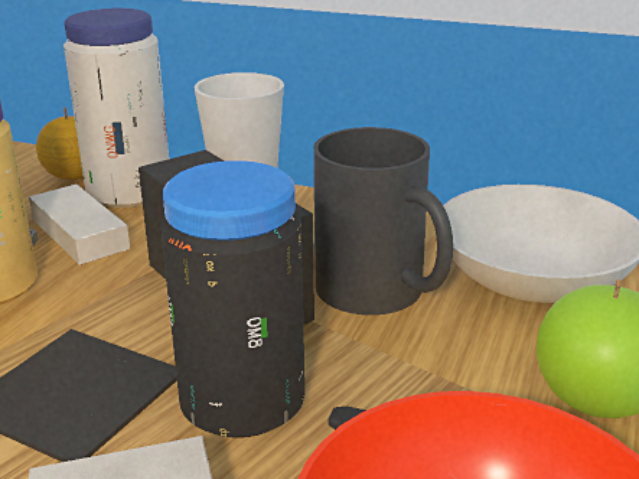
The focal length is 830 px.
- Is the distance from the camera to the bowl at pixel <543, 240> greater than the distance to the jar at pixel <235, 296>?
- Yes
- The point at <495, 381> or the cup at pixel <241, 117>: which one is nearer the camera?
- The point at <495, 381>
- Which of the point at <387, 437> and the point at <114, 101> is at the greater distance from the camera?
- The point at <114, 101>
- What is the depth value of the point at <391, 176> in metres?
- Roughly 0.505 m
